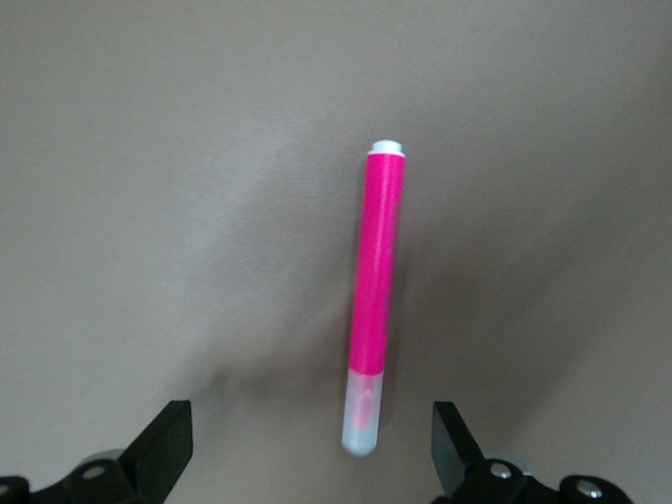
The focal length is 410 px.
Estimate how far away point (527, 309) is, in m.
0.183
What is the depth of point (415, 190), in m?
0.176
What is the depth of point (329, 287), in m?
0.179
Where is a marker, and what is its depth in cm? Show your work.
Pixel: (383, 186)
Edge pixels: (359, 455), (387, 140)
Size in the image = √((387 − 359)² + (455 − 140)²) = 316 px
Physical size ≈ 13.6 cm
Distance = focal length × physical size / size in the image = 410 × 13.6 / 316 = 17.6 cm
